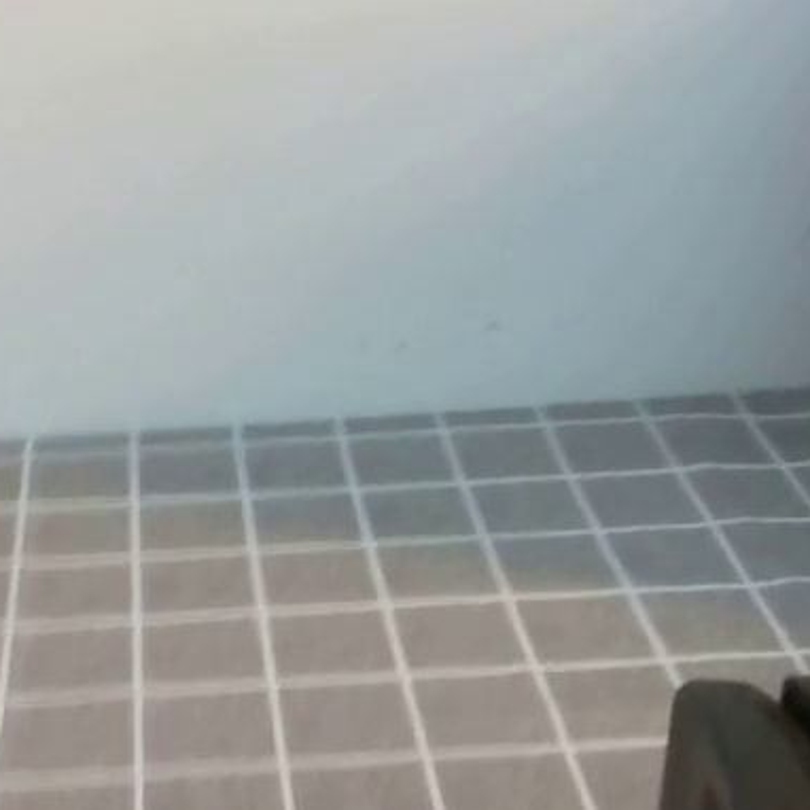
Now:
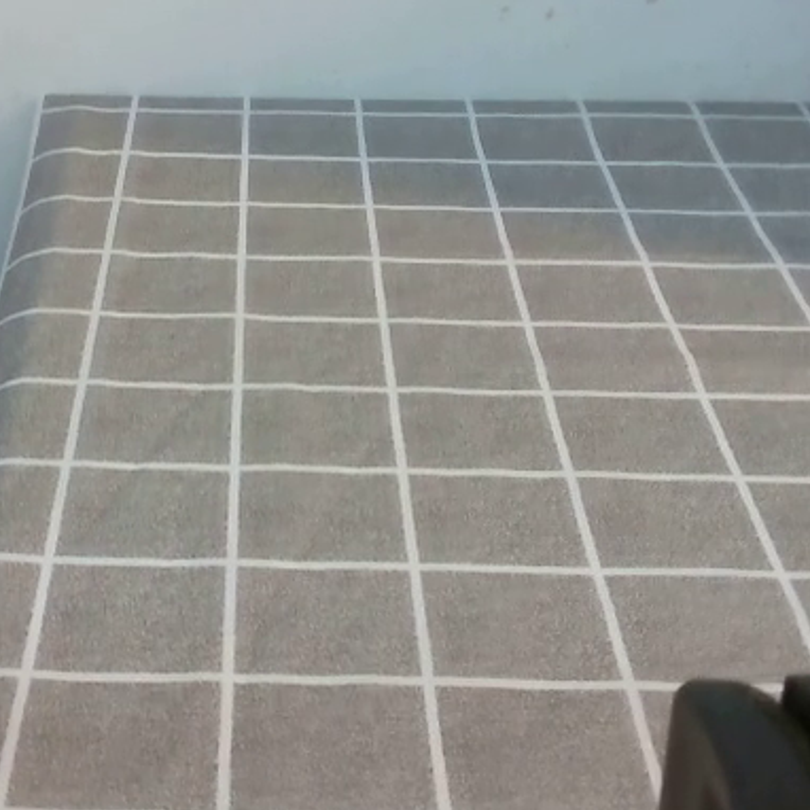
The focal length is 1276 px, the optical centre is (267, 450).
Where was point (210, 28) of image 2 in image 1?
[96, 376]
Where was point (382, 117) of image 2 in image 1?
[260, 443]
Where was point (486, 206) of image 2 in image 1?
[359, 537]
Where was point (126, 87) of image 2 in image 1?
[21, 431]
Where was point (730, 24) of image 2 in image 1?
[565, 339]
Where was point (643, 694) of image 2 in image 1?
out of view
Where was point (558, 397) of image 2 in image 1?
[432, 754]
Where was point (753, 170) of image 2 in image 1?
[597, 478]
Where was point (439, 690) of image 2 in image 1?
out of view
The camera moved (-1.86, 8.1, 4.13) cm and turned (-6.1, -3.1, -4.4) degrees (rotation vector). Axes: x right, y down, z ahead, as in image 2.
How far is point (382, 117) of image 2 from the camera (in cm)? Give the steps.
Match in image 1: (260, 443)
Lens distortion: small
Without the rotation = (260, 443) rotated by (6.1, 3.1, 4.4) degrees = (335, 309)
Disparity in y = 309 - 117 = 192 px
Pixels from centre = 309 - 450 = -141 px
Depth = (focal length * move down - pixels from centre * move ahead) / disparity = (1276 * 8.1 - (-141) * 4.13) / 192 = (10335.6 - (-582.33)) / 192 = 10917.93 / 192 = 56.9 cm
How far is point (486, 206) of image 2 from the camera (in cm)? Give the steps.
Match in image 1: (359, 537)
Lens distortion: small
Without the rotation = (359, 537) rotated by (6.1, 3.1, 4.4) degrees = (427, 411)
Disparity in y = 411 - 206 = 205 px
Pixels from centre = 411 - 450 = -39 px
Depth = (focal length * move down - pixels from centre * move ahead) / disparity = (1276 * 8.1 - (-39) * 4.13) / 205 = (10335.6 - (-161.07)) / 205 = 10496.67 / 205 = 51.2 cm
